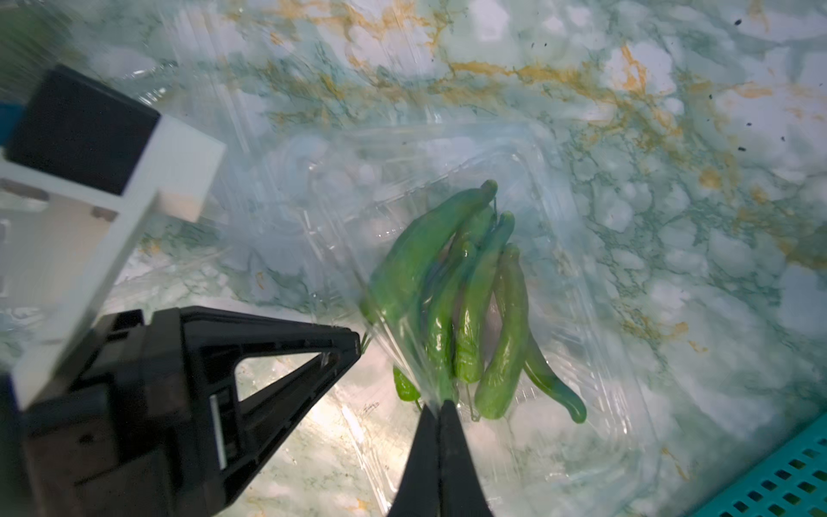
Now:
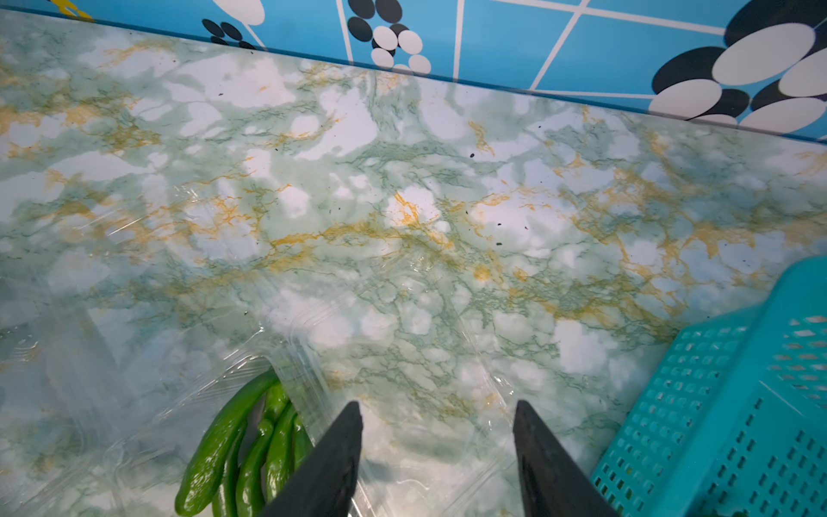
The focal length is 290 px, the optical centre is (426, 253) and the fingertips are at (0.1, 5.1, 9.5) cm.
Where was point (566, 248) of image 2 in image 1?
[825, 179]
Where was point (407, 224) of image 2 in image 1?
[629, 90]
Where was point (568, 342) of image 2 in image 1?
[795, 292]
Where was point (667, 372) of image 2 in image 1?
out of view
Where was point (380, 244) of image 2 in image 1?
[589, 105]
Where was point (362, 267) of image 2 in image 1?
[558, 128]
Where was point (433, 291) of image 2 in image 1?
[642, 183]
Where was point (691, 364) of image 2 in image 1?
out of view
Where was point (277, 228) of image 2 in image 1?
[460, 49]
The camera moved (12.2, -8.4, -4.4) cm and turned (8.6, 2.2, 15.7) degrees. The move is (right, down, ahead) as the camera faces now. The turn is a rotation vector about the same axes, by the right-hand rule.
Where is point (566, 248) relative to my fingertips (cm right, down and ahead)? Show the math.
Match in image 1: (825, 179)
Lens distortion: small
With the camera's turn undone = (825, 179) rotated by (-8.6, -2.2, -15.7) degrees = (751, 133)
Shift in x = 751 - 566 = 185 px
Pixels from centre = 751 - 426 = 325 px
Depth = (focal length * move right - pixels from centre * move ahead) / shift = (290 * 12.2 - 325 * (-4.4)) / 185 = (3538 - (-1430)) / 185 = 4968 / 185 = 26.9 cm
Right of the camera = (x - centre x) * depth / focal length = (566 - 426) * 26.9 / 290 = 13.0 cm
Down from the camera = (y - centre y) * depth / focal length = (248 - 253) * 26.9 / 290 = -0.5 cm
Offset = (right, down, depth) - fingertips = (13.0, -0.5, 26.9) - (0.1, 5.1, 9.5) = (12.9, -5.6, 17.4) cm
Between the fingers? no
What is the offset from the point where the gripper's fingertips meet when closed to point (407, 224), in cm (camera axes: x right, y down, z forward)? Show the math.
Match in image 1: (629, 90)
Lens distortion: small
With the camera's turn undone = (629, 90) rotated by (-8.6, -2.2, -15.7) degrees = (558, 104)
Shift in x = 558 - 407 = 151 px
Pixels from centre = 558 - 426 = 132 px
Depth = (focal length * move right - pixels from centre * move ahead) / shift = (290 * 12.2 - 132 * (-4.4)) / 151 = (3538 - (-580.8)) / 151 = 4118.8 / 151 = 27.3 cm
Right of the camera ~ -1.9 cm
Down from the camera ~ -2.6 cm
Offset = (right, down, depth) - fingertips = (-1.9, -2.6, 27.3) - (0.1, 5.1, 9.5) = (-2.0, -7.7, 17.8) cm
Between the fingers? no
